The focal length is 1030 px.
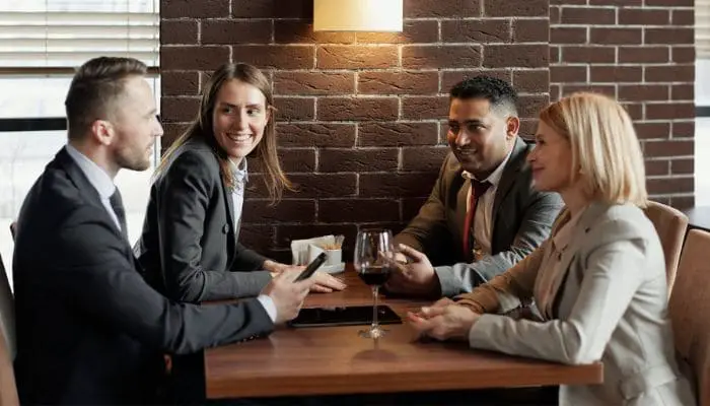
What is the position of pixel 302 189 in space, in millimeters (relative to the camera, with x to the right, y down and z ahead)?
(-194, -51, 3838)

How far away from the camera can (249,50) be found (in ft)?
12.2

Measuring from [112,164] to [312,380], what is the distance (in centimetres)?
74

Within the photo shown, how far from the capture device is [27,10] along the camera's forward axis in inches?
163

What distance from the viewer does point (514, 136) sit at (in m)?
3.29

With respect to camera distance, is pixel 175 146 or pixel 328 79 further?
pixel 328 79

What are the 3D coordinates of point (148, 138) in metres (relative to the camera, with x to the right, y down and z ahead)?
(-0.48, -0.15, 2.41)

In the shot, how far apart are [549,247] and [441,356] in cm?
54

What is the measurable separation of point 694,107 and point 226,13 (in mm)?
2148

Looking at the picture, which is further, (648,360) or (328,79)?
(328,79)

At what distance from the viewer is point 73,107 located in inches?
91.6

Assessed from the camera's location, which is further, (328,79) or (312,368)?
(328,79)

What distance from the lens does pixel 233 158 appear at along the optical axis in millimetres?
3047

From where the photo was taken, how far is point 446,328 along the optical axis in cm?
218

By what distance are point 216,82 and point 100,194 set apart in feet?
2.86

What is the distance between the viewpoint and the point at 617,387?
2.23m

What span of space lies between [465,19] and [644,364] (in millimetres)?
1899

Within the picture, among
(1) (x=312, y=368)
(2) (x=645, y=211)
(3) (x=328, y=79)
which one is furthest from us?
(3) (x=328, y=79)

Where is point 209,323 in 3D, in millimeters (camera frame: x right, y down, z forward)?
(-308, 255, 2184)

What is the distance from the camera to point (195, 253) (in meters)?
2.74

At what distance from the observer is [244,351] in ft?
7.04

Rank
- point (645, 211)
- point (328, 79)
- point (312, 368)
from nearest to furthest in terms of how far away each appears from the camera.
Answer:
point (312, 368) < point (645, 211) < point (328, 79)

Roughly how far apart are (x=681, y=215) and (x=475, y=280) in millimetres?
571
